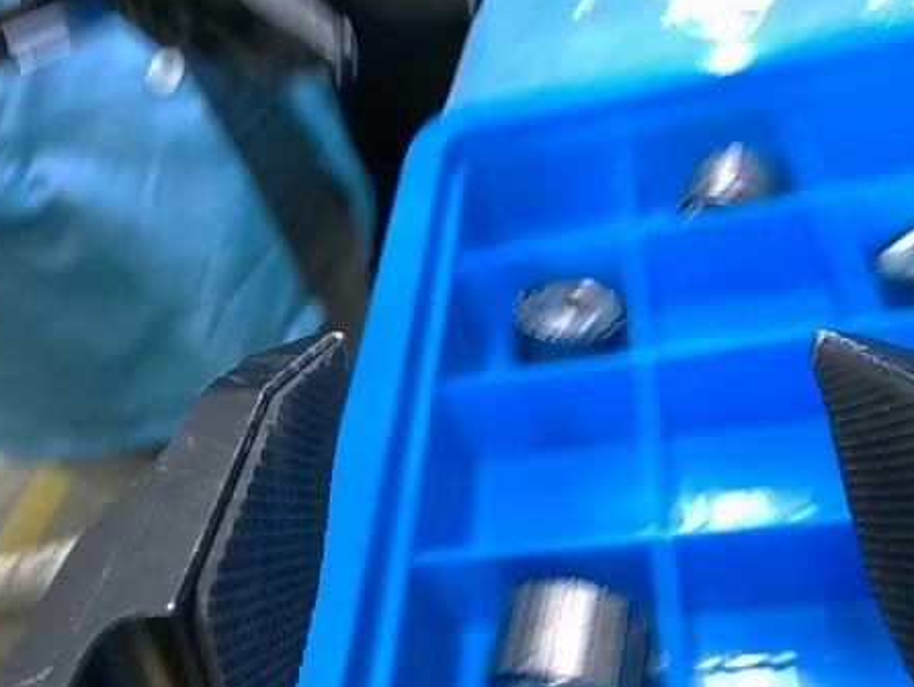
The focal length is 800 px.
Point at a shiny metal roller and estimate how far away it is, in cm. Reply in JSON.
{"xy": [570, 661], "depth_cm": 15.0}
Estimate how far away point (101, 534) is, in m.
0.064
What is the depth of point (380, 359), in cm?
19.5
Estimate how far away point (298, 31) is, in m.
0.131
